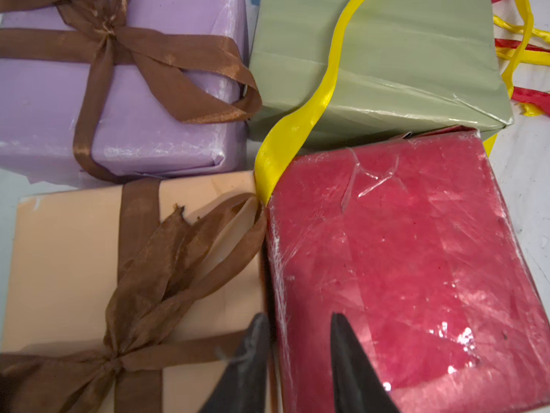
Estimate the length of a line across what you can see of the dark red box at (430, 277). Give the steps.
Actual span ≈ 13.0 cm
Edges: (275, 295), (527, 266)
Apparent span = √((527 - 275)² + (295 - 266)²) = 254 px
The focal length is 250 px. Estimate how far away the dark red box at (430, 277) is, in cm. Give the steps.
Depth = focal length × actual span / apparent span = 250 × 13.0 / 254 = 12.8 cm
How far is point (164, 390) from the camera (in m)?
0.117
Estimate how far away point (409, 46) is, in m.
0.172
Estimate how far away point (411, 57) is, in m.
0.170
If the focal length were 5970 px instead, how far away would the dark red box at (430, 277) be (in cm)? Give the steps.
Depth = focal length × actual span / apparent span = 5970 × 13.0 / 254 = 305.6 cm
